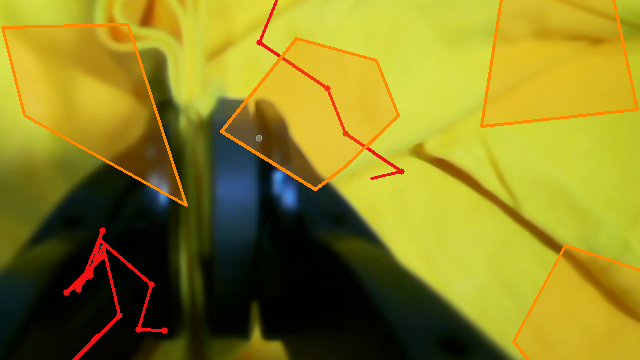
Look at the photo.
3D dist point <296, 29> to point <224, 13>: 1.8 cm
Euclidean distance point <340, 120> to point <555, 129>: 6.8 cm
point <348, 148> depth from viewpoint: 13.9 cm
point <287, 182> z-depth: 9.3 cm
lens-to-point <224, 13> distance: 13.6 cm
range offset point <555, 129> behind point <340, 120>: 3.3 cm
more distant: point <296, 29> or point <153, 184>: point <296, 29>
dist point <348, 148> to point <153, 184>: 6.1 cm
